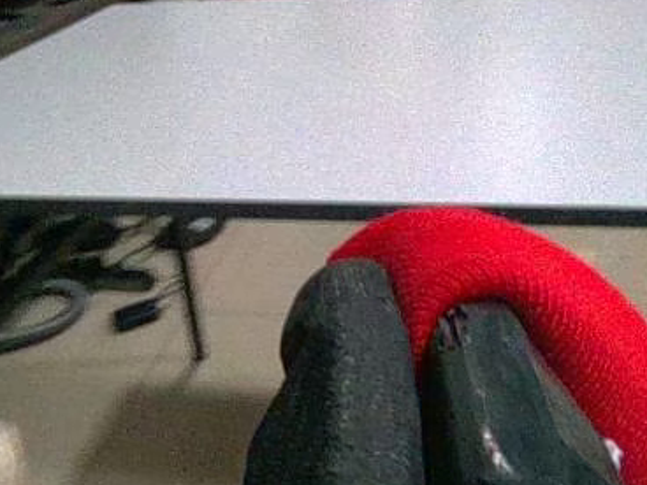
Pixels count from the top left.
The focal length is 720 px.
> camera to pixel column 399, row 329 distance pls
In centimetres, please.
I'd estimate 7.7cm.
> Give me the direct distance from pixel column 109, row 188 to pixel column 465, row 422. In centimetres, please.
They're about 49.4cm apart.
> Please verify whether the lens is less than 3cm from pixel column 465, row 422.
no
